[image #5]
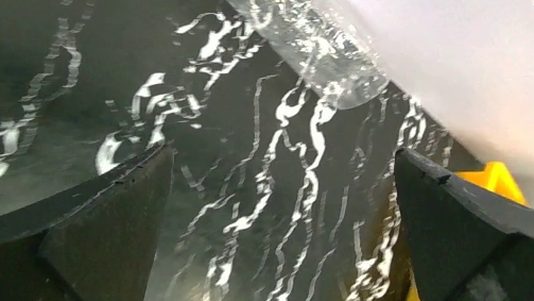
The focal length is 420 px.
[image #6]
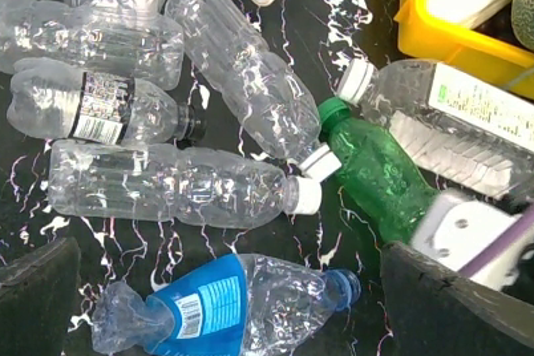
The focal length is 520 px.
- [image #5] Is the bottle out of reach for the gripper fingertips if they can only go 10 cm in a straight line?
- Yes
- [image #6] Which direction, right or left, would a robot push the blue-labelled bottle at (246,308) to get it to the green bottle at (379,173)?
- Right
